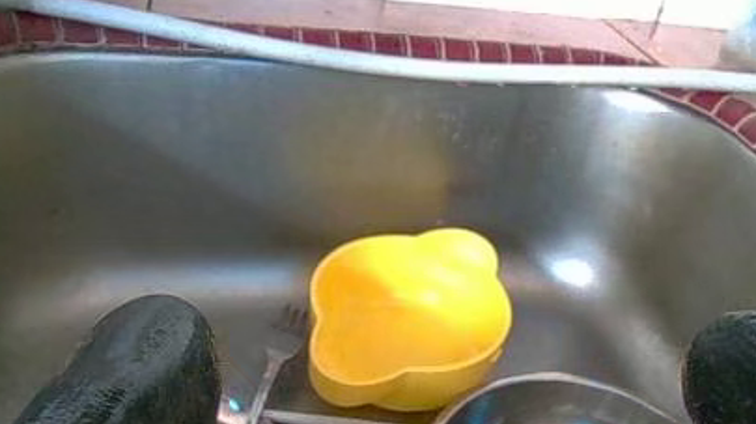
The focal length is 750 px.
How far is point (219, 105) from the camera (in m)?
0.378
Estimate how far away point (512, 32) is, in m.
0.440
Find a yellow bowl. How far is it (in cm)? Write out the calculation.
Position in the image: (411, 307)
Opposite edges: (316, 319), (510, 319)
Span in the image = 510 - 316 = 194 px
Real span: about 10.2 cm
Depth = focal length * real span / span in the image = 750 * 10.2 / 194 = 39.4 cm
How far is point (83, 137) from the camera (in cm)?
36.4
